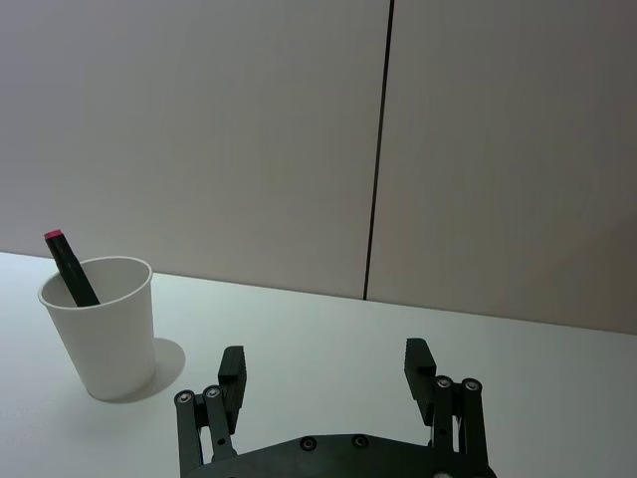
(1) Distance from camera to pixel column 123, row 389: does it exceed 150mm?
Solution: yes
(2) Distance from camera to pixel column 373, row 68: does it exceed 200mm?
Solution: yes
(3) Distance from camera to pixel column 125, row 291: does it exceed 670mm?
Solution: no
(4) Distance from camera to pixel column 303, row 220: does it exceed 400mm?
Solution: yes
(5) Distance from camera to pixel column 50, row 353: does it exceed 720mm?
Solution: no
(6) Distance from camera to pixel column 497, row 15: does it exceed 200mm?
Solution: yes
